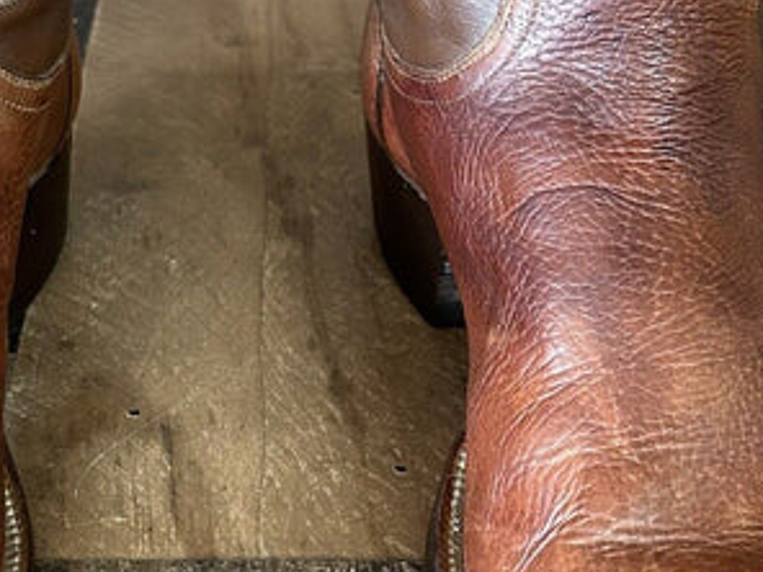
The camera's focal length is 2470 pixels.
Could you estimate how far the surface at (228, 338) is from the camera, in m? ~0.696 metres
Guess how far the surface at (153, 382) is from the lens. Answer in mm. ~677 millimetres
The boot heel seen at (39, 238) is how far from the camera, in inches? ~27.0 inches
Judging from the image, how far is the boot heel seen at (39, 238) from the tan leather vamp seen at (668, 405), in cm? ~20.3 centimetres
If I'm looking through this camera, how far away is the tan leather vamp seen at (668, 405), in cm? ~55.9 centimetres
